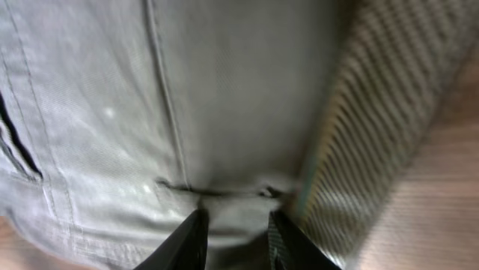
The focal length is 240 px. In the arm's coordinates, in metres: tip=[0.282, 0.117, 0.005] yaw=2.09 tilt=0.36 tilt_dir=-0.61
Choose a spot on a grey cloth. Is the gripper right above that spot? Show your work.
Grey cloth: at (162, 90)
Going straight down, the gripper lands at: (247, 196)
Gap right in the picture ~ -0.038 m
Gap up in the picture ~ 0.042 m
Picture right, in the arm's axes = (cos(yaw), sin(yaw)) = (cos(2.09), sin(2.09)) = (-0.496, 0.868)
Picture up, in the arm's axes = (-sin(yaw), cos(yaw)) = (-0.868, -0.496)
Move = gap right * picture right + gap up * picture up = -0.038 * (-0.496, 0.868) + 0.042 * (-0.868, -0.496) = (-0.018, -0.054) m
Target = tip + move = (0.282, 0.117) + (-0.018, -0.054) = (0.264, 0.063) m
Distance to move = sqrt((-0.018)**2 + (-0.054)**2) = 0.057 m
Lined up (within 0.02 m)? 0.057 >= 0.02, so no
